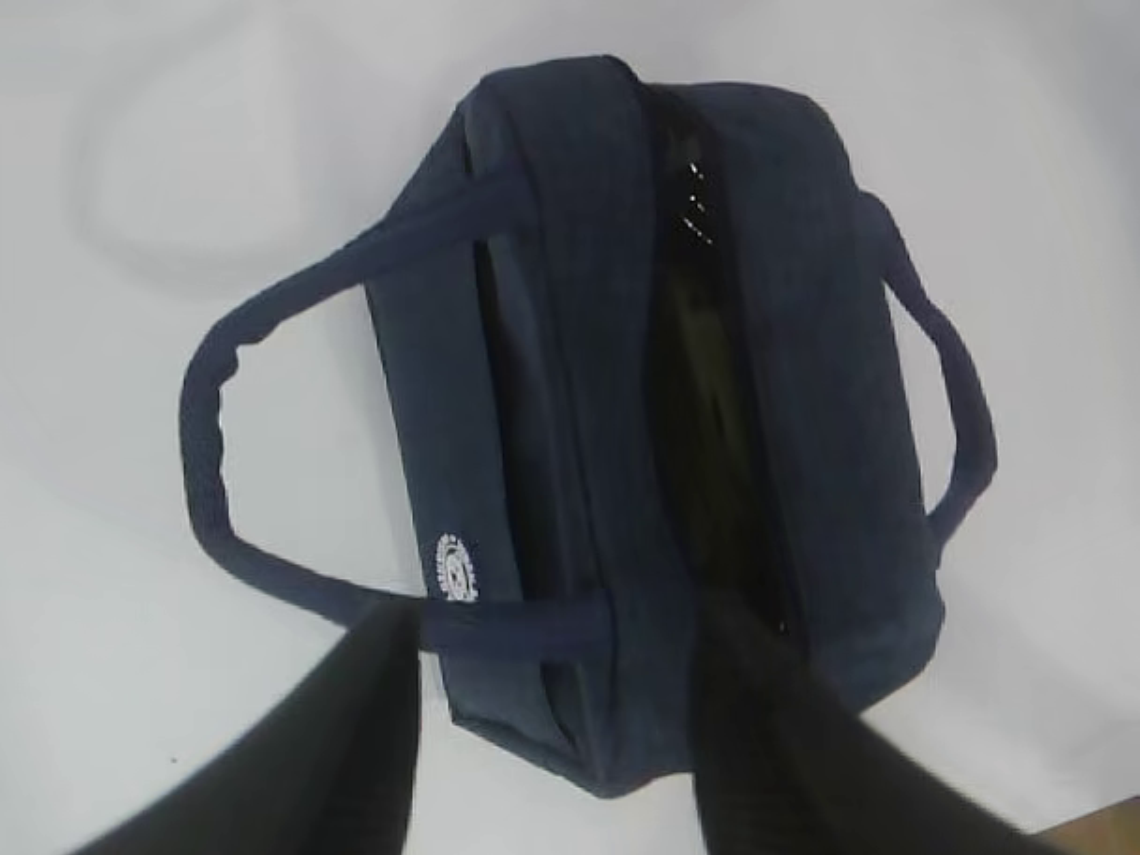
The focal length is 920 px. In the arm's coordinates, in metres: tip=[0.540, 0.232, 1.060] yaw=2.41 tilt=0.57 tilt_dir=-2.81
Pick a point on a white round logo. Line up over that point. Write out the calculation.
White round logo: at (454, 567)
Spot straight below the gripper: (346, 578)
Gap right in the image ≈ 0.033 m
Gap up in the image ≈ 0.008 m
Image right, in the arm's axes = (cos(yaw), sin(yaw)) = (cos(2.41), sin(2.41)) = (-0.744, 0.668)
Image up, in the arm's axes = (-sin(yaw), cos(yaw)) = (-0.668, -0.744)
Move = gap right · image right + gap up · image up = 0.033 · (-0.744, 0.668) + 0.008 · (-0.668, -0.744) = (-0.030, 0.016) m
New position = tip + move = (0.540, 0.232) + (-0.030, 0.016) = (0.510, 0.248) m
Length of the move = √((-0.030)² + 0.016²) = 0.034 m
Lined up before moving (within 0.02 m)? 0.034 ≥ 0.02, so no
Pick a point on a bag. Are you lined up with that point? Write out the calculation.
Bag: at (625, 276)
Spot straight below the gripper: (346, 578)
Gap right in the image ≈ 0.056 m
Gap up in the image ≈ 0.092 m
Image right, in the arm's axes = (cos(yaw), sin(yaw)) = (cos(2.41), sin(2.41)) = (-0.744, 0.668)
Image up, in the arm's axes = (-sin(yaw), cos(yaw)) = (-0.668, -0.744)
Move = gap right · image right + gap up · image up = 0.056 · (-0.744, 0.668) + 0.092 · (-0.668, -0.744) = (-0.103, -0.031) m
New position = tip + move = (0.540, 0.232) + (-0.103, -0.031) = (0.437, 0.201) m
Length of the move = √((-0.103)² + (-0.031)²) = 0.108 m
Lined up (within 0.02 m)? 0.108 ≥ 0.02, so no
